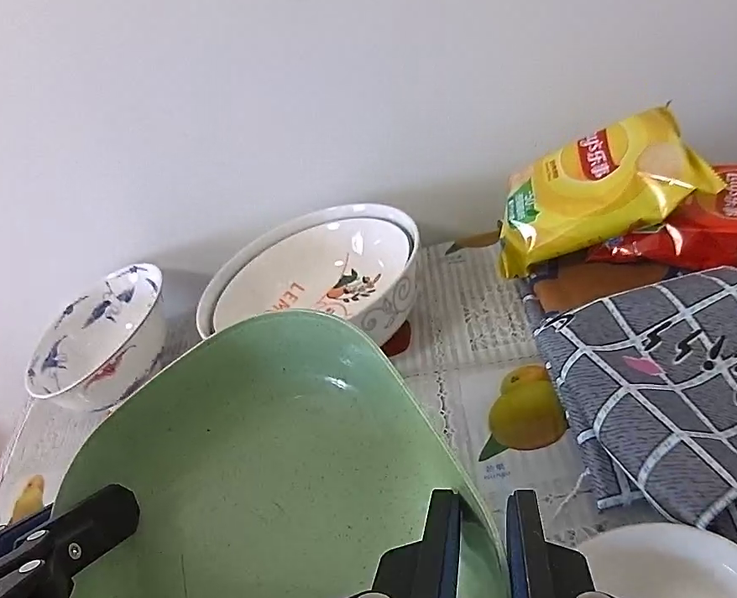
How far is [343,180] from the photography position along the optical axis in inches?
19.91

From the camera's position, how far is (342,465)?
145 mm

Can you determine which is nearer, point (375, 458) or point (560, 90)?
point (375, 458)

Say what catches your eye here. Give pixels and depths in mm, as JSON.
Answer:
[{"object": "white plate", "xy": [690, 592], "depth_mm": 166}]

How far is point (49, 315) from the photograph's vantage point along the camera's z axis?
1.926 feet

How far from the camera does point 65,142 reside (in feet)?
1.544

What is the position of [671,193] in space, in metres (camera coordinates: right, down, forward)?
(0.208, -0.082, 0.317)

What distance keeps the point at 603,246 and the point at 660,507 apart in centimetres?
24.9

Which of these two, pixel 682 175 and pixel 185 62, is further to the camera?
pixel 185 62

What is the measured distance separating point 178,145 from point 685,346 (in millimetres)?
475

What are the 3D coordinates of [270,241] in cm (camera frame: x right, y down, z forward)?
(-9.6, -5.6, 49.8)

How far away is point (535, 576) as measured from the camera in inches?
2.92

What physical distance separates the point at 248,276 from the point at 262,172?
10.6 cm

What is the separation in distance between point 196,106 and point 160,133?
0.047 meters

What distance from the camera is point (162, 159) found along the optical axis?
48.9 centimetres

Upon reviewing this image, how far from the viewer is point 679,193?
0.312m

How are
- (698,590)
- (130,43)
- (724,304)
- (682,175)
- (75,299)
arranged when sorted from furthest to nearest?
1. (75,299)
2. (130,43)
3. (682,175)
4. (724,304)
5. (698,590)

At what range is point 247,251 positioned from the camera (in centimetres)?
49.0
